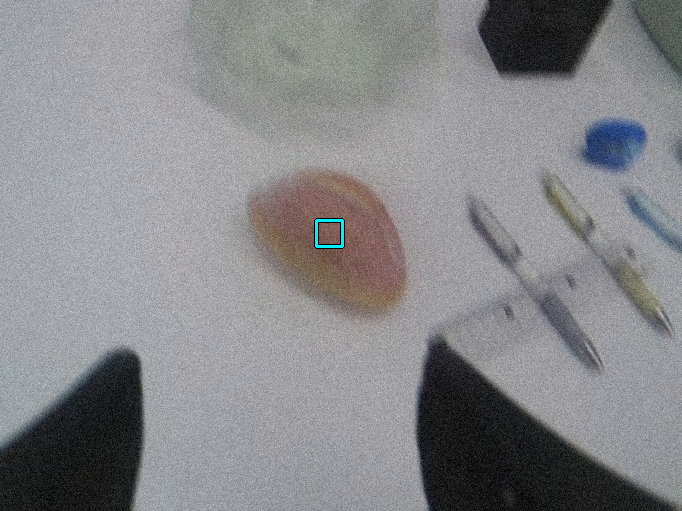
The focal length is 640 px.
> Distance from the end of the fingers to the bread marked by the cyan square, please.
Approximately 0.255 m
